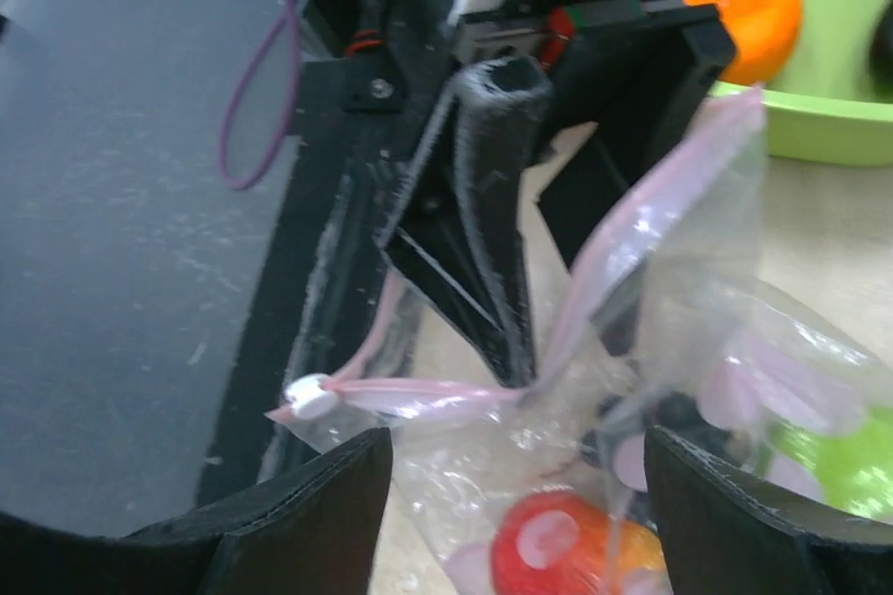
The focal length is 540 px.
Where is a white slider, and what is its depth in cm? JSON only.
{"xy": [310, 399], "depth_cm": 18.6}
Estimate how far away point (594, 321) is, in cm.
16.6
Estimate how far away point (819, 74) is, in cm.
31.5
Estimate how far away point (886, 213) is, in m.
0.286
